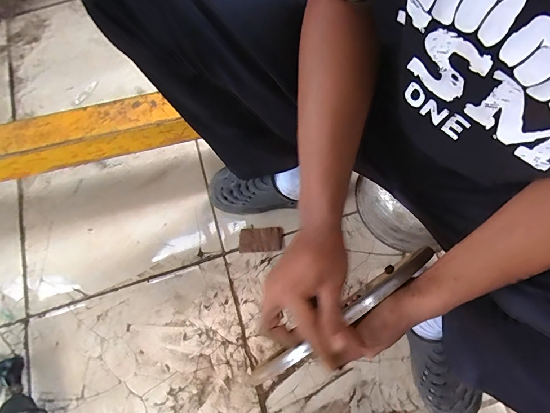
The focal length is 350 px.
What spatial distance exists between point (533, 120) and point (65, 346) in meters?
0.791

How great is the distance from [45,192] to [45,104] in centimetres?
22.4

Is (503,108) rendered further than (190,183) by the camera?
No

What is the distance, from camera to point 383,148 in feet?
1.360

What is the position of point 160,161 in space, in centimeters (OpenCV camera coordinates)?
(-24.2, -9.4, 79.5)

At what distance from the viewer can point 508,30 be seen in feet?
0.738

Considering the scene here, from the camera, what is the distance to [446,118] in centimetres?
32.4

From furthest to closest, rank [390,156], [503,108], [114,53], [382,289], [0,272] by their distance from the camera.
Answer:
[114,53] > [0,272] > [390,156] > [382,289] > [503,108]

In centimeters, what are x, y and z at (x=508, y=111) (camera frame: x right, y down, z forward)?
(19.4, -7.8, 27.2)

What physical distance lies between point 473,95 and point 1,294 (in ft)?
2.814

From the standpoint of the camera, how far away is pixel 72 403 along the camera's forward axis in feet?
2.067

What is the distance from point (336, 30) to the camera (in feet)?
1.162

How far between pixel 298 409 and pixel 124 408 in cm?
30.4

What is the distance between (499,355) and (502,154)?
10.56 inches

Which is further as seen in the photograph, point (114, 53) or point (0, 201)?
point (114, 53)

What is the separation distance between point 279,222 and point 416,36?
46.8 cm

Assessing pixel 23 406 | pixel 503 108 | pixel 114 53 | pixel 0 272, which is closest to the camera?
pixel 503 108

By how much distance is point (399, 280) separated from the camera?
1.168ft

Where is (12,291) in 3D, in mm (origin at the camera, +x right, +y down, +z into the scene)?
(-503, 169, 722)

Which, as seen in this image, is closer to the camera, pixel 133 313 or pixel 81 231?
pixel 133 313

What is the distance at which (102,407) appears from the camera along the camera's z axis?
24.38 inches

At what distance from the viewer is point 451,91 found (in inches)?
11.70

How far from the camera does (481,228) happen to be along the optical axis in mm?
349
